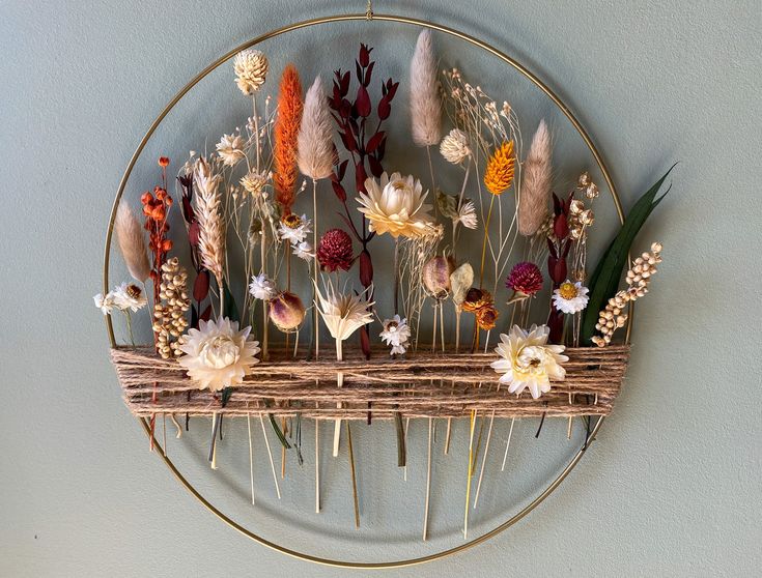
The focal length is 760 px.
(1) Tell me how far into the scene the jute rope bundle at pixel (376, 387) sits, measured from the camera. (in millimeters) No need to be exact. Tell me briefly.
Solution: It's roughly 417 mm from the lens.
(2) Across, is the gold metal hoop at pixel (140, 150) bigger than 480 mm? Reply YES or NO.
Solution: NO
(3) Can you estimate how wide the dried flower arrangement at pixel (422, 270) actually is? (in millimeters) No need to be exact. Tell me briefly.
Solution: Maybe 304 mm.
